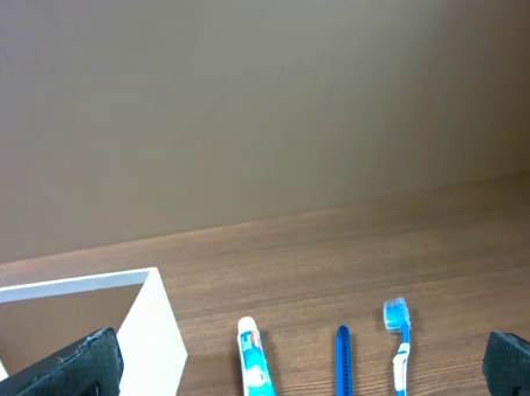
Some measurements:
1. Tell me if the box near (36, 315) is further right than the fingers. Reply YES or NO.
NO
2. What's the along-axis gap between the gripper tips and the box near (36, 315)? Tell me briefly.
183 millimeters ahead.
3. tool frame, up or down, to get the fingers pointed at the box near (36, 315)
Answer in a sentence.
You'd move down.
